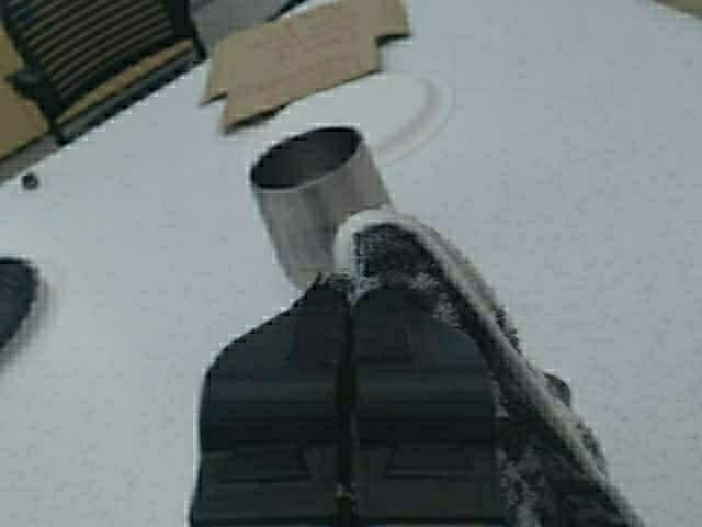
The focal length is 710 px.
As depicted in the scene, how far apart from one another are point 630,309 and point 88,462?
320 mm

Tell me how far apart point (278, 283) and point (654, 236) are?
24.7cm

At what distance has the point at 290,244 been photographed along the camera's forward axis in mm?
403

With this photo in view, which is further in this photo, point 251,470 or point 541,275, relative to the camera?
point 541,275

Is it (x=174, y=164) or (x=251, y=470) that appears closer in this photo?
(x=251, y=470)

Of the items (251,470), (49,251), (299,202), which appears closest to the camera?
(251,470)

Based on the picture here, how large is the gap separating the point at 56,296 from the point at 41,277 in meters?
0.050

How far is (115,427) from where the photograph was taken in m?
0.425

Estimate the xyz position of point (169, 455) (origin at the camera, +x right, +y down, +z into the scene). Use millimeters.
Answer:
(-118, 117, 392)

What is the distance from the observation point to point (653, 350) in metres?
0.348

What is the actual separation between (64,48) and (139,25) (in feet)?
0.622

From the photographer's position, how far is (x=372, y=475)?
0.312 ft

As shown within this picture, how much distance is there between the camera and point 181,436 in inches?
15.80

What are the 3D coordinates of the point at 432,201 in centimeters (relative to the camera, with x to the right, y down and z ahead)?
(3.8, -3.3, 51.1)

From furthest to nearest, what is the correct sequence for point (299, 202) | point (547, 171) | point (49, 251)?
point (49, 251)
point (547, 171)
point (299, 202)

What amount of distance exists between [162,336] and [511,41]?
43.9 centimetres

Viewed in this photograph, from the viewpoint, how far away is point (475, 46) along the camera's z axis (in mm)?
708

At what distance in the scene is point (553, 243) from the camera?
435 millimetres

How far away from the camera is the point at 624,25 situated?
645 mm

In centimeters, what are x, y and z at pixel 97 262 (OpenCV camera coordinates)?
(-24.1, 1.4, 59.6)

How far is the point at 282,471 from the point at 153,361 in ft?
1.290

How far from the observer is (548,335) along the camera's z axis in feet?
1.236

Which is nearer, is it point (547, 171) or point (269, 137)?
point (547, 171)
